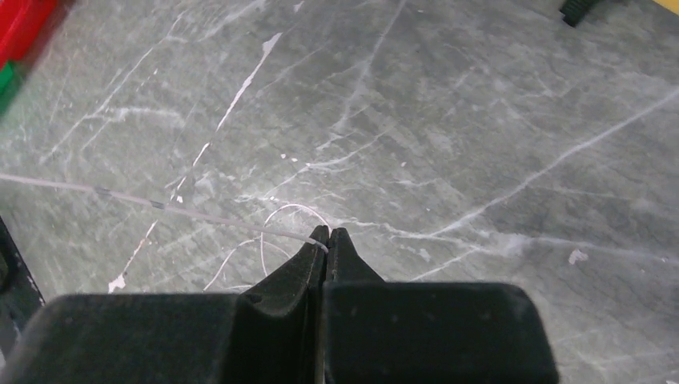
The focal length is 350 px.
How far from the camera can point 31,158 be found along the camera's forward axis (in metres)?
0.433

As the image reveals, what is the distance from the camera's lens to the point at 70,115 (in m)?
0.398

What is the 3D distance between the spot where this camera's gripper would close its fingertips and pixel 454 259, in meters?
0.111

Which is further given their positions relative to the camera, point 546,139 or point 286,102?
point 286,102

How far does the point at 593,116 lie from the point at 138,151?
38.3 cm

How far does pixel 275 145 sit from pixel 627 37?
0.771 feet

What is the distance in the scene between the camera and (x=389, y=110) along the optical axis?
9.52 inches

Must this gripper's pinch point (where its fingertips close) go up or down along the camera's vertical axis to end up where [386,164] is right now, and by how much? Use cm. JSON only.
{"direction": "up", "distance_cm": 3.7}

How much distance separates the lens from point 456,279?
22.5cm

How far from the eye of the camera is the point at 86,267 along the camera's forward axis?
388 millimetres

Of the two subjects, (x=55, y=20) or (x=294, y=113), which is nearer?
(x=294, y=113)

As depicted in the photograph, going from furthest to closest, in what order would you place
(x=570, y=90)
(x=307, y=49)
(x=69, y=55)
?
(x=69, y=55)
(x=307, y=49)
(x=570, y=90)

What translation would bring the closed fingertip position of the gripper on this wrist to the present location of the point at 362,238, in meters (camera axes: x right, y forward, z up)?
(0.018, 0.102, -0.016)

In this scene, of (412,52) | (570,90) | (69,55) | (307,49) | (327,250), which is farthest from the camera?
(69,55)

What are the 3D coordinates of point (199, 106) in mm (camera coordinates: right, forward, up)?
(-133, 315, 76)

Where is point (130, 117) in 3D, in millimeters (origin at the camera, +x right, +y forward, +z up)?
(-222, 355, 75)

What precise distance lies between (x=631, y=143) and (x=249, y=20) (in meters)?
0.284

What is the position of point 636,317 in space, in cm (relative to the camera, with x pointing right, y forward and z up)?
(15.8, 18.6, -6.9)

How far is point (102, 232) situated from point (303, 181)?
25.9cm

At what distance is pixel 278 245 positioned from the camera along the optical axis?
281 millimetres

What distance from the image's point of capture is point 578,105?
7.72 inches

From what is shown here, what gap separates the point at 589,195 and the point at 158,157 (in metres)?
0.354

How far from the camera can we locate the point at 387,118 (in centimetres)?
24.3

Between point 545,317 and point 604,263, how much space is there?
4.5 centimetres

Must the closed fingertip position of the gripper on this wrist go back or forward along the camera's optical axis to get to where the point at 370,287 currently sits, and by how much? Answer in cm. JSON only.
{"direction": "back", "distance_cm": 11.5}

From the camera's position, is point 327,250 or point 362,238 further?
point 362,238

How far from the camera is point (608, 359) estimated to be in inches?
7.55
